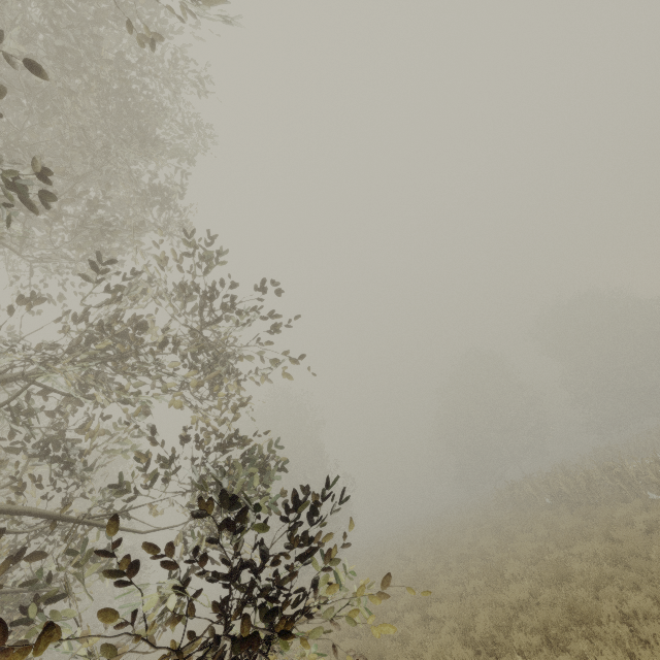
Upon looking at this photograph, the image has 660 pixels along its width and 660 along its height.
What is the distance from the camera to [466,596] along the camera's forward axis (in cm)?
1083

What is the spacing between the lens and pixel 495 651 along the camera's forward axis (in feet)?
22.7

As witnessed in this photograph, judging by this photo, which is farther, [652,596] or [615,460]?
[615,460]

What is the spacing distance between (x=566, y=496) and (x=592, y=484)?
2.97 m

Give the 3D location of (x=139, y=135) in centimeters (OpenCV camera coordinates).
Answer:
(-450, -460, 781)

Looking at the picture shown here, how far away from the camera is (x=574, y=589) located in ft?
25.2

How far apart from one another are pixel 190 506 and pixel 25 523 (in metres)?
2.79

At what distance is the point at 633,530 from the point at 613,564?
176 centimetres

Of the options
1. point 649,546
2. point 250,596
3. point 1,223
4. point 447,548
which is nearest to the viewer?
point 250,596

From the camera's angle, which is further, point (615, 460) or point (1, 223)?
point (615, 460)

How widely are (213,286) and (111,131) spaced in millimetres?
5289

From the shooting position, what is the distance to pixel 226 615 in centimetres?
296

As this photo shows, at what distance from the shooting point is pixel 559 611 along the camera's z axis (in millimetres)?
6719

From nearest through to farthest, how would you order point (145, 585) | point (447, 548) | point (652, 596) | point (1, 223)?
1. point (145, 585)
2. point (1, 223)
3. point (652, 596)
4. point (447, 548)

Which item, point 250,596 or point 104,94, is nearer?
point 250,596

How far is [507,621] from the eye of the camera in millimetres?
7441

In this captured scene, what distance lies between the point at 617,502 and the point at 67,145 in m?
21.5

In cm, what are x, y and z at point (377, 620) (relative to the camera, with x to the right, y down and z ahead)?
(160, 971, 1104)

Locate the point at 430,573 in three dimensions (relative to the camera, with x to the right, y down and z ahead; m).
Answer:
(4.38, 10.62, 14.38)

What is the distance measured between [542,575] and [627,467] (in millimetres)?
9768

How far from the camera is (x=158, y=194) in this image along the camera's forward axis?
8.98 metres
